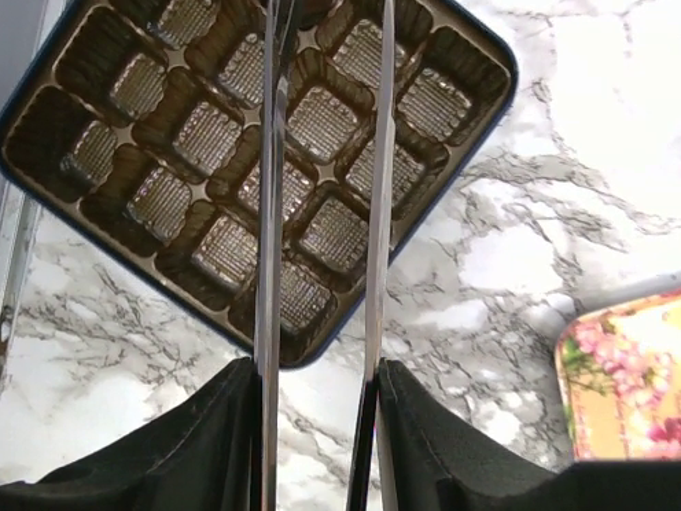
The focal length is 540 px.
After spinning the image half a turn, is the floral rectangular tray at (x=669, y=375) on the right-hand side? No
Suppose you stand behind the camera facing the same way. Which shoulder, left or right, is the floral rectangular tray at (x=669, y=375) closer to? Right
